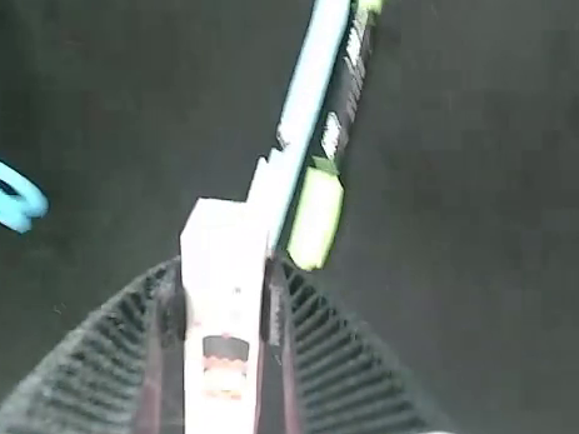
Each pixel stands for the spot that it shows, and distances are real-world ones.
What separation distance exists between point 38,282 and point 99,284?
2.7 centimetres

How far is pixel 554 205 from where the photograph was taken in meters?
0.268

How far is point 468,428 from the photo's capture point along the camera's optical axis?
0.279 meters

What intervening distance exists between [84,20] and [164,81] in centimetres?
4.1

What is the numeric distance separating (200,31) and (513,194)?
0.524ft

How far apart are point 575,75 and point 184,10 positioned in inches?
6.96

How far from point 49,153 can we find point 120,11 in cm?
6.7

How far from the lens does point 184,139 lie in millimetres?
246

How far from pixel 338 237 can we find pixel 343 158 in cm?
3.6

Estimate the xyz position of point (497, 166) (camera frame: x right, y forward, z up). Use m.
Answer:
(0.095, 0.262, 0.023)

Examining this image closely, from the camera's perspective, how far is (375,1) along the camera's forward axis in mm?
244

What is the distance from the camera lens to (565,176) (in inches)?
10.49

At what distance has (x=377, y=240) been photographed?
261 mm

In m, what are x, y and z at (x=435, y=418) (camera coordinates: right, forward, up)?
(0.023, 0.088, -0.031)

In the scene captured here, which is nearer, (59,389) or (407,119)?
(59,389)

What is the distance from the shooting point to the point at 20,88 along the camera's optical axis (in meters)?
0.235

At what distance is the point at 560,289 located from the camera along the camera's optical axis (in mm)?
274

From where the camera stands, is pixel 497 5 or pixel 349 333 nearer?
pixel 349 333

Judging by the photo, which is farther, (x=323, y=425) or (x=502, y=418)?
(x=502, y=418)

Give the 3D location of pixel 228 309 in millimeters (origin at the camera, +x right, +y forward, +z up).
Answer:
(-14, 128, -21)

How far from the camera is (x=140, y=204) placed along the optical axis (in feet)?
0.814
